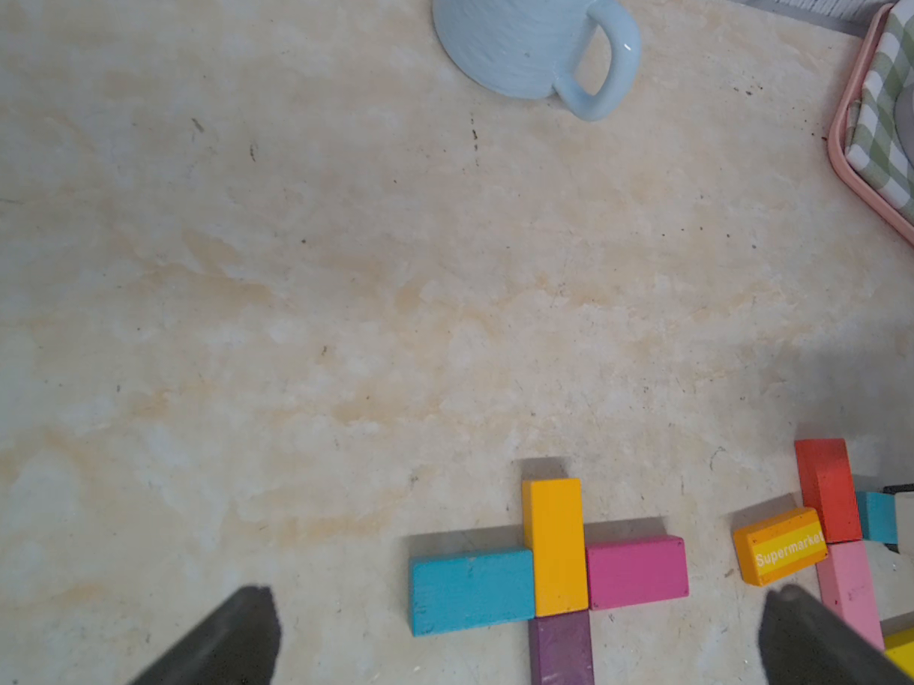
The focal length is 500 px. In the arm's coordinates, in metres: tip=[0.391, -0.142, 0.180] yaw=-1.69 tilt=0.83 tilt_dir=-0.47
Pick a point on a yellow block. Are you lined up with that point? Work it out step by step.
Yellow block: at (549, 497)
Where the gripper would land if lowered straight down: (384, 521)
Offset right in the picture ≈ 0.082 m
Offset up in the picture ≈ 0.009 m
Picture right, in the arm's axes = (cos(yaw), sin(yaw)) = (cos(-1.69), sin(-1.69)) = (-0.119, -0.993)
Picture up, in the arm's axes = (-sin(yaw), cos(yaw)) = (0.993, -0.119)
Move = offset right × picture right + offset up × picture up = 0.082 × (-0.119, -0.993) + 0.009 × (0.993, -0.119) = (-0.001, -0.082) m
Target = tip + move = (0.391, -0.142) + (-0.001, -0.082) = (0.390, -0.224) m
Distance to move = √((-0.001)² + (-0.082)²) = 0.082 m
Lined up (within 0.02 m)? 0.082 ≥ 0.02, so no
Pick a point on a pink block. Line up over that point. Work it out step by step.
Pink block: at (639, 568)
Where the gripper would land if lowered straight down: (384, 521)
Offset right in the picture ≈ 0.133 m
Offset up in the picture ≈ -0.025 m
Picture right, in the arm's axes = (cos(yaw), sin(yaw)) = (cos(-1.69), sin(-1.69)) = (-0.119, -0.993)
Picture up, in the arm's axes = (-sin(yaw), cos(yaw)) = (0.993, -0.119)
Move = offset right × picture right + offset up × picture up = 0.133 × (-0.119, -0.993) + (-0.025) × (0.993, -0.119) = (-0.041, -0.129) m
Target = tip + move = (0.391, -0.142) + (-0.041, -0.129) = (0.350, -0.271) m
Distance to move = √((-0.041)² + (-0.129)²) = 0.135 m
Lined up already (within 0.02 m)? 0.135 ≥ 0.02, so no
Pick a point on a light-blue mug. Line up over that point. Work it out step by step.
Light-blue mug: at (555, 0)
Where the gripper would land if lowered straight down: (384, 521)
Offset right in the picture ≈ 0.063 m
Offset up in the picture ≈ 0.241 m
Picture right, in the arm's axes = (cos(yaw), sin(yaw)) = (cos(-1.69), sin(-1.69)) = (-0.119, -0.993)
Picture up, in the arm's axes = (-sin(yaw), cos(yaw)) = (0.993, -0.119)
Move = offset right × picture right + offset up × picture up = 0.063 × (-0.119, -0.993) + 0.241 × (0.993, -0.119) = (0.232, -0.091) m
Target = tip + move = (0.391, -0.142) + (0.232, -0.091) = (0.623, -0.233) m
Distance to move = √(0.232² + (-0.091)²) = 0.249 m
Lined up already (within 0.02 m)? 0.249 ≥ 0.02, so no
